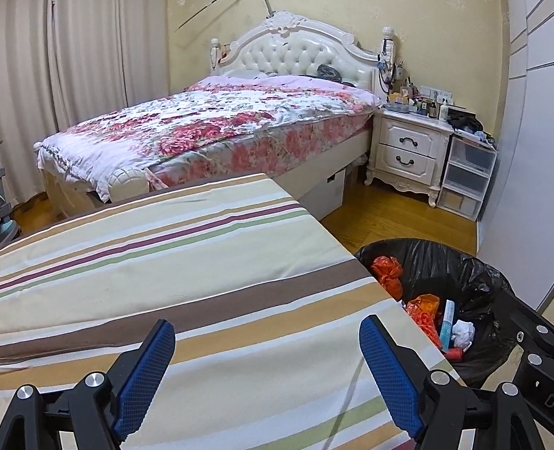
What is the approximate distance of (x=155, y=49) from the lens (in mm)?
2455

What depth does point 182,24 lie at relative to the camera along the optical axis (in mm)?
2405

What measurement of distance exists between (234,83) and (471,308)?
2279 mm

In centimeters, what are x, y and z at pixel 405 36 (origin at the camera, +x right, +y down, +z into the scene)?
(97.4, -145.4, 154.4)

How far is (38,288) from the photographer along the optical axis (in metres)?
0.233

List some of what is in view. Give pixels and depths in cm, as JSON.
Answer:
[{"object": "red plastic bag", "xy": [386, 270], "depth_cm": 38.8}, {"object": "crumpled white paper wad", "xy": [462, 332], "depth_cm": 32.3}, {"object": "striped tablecloth", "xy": [137, 282], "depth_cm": 24.9}, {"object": "trash bin", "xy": [482, 282], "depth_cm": 33.8}]

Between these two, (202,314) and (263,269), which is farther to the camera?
(263,269)

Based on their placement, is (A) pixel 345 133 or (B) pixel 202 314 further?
(A) pixel 345 133

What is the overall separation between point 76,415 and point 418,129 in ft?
6.074

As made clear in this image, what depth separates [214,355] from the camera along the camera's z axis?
183 mm

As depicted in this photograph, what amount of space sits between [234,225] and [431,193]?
1.704 meters

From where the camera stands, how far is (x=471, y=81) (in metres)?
1.420

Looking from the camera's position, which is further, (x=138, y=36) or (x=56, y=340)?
(x=138, y=36)

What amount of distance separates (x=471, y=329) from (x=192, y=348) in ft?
1.295

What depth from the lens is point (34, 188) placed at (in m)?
1.891

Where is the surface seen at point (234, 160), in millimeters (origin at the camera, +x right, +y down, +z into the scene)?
(-124, -192, 797)

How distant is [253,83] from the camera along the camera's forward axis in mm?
1992

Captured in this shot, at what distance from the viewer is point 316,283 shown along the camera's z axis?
0.245 metres
